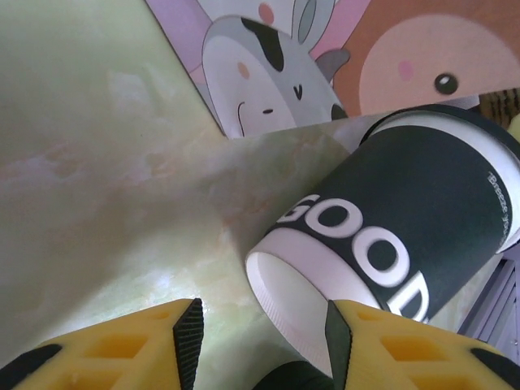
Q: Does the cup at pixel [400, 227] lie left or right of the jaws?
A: right
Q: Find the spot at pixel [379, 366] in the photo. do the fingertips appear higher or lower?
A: higher
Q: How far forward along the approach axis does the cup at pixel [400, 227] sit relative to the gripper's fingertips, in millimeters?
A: 23
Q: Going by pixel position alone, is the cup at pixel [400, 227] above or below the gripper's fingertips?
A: above
